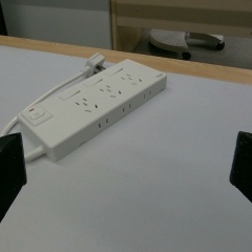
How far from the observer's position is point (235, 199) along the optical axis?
0.744 feet

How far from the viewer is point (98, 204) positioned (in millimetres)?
220

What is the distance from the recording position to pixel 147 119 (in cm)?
31.7

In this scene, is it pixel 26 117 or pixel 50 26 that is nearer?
pixel 26 117

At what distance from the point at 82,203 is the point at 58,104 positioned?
140mm

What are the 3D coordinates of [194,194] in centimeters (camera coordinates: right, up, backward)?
(6.7, -6.8, -23.0)

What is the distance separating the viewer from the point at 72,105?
0.300m

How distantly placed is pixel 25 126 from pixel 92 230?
5.96 inches

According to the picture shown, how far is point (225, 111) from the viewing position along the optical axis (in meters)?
0.329

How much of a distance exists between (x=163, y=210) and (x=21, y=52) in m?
0.451

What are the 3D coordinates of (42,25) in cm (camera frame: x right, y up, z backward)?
(-60.5, 72.7, -160.2)

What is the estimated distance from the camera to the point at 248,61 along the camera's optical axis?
5.908ft

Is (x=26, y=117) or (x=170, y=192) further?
(x=26, y=117)

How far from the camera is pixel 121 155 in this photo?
0.267 meters

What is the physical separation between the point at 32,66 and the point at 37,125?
21.8cm

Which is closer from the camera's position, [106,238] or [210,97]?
[106,238]

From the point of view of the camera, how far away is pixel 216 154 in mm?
269
